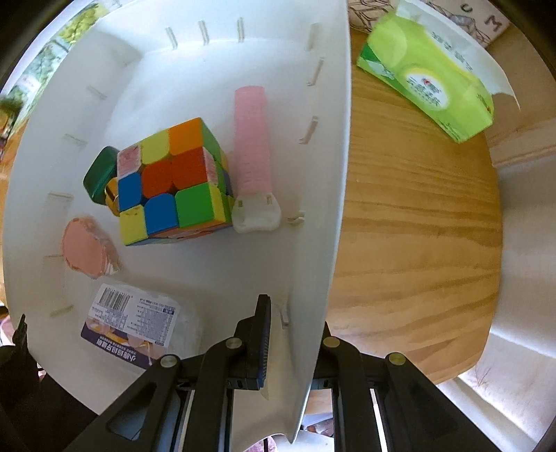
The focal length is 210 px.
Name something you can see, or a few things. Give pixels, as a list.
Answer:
- white cap [256, 213]
- colourful puzzle cube [174, 181]
- barcoded packet [139, 323]
- green tissue pack [427, 73]

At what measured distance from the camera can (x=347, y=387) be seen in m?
0.059

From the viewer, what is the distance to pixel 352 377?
0.063 metres

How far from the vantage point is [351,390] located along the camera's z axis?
5.7 centimetres
